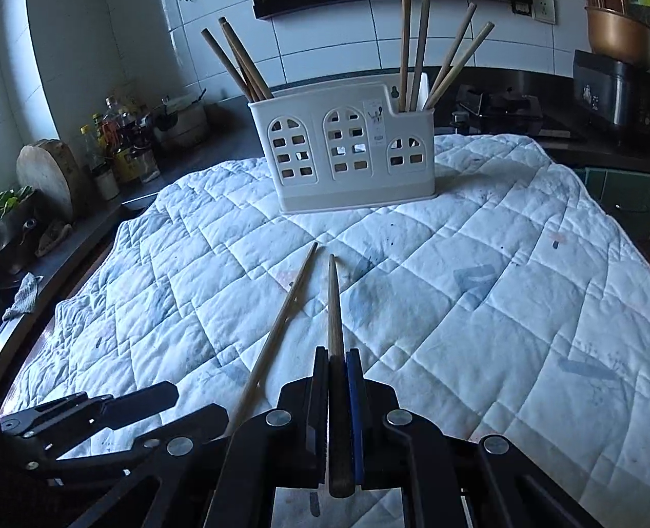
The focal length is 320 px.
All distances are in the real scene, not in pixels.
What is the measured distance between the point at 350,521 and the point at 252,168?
0.558m

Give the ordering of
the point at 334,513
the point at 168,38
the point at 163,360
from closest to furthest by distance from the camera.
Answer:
the point at 334,513 < the point at 163,360 < the point at 168,38

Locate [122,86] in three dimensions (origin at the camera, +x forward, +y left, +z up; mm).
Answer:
(896, 783, 694)

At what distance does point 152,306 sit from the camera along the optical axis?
0.292m

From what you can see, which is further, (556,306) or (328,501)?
(556,306)

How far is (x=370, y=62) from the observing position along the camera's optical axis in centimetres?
89.5

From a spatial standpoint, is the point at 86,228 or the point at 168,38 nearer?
the point at 86,228

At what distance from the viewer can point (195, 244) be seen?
0.373m

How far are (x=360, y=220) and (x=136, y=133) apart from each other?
810 millimetres

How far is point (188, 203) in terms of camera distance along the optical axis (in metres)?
0.484

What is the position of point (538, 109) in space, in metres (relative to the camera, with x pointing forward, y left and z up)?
(0.627, -0.566, 0.422)

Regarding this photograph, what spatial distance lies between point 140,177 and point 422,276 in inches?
33.74

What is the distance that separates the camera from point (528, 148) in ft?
1.429

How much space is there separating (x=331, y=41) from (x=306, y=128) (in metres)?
0.815

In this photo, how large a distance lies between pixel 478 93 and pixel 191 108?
2.939ft

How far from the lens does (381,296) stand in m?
0.244

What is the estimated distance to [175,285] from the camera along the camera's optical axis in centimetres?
31.2

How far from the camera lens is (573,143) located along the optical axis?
0.512 m

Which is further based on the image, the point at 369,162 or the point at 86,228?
the point at 86,228

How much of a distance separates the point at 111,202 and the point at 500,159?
945 millimetres

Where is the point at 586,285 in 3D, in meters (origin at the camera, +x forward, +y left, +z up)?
(0.202, -0.224, -0.015)

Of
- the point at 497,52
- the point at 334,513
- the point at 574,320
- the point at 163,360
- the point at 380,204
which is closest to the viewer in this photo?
the point at 334,513

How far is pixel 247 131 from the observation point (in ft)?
3.131
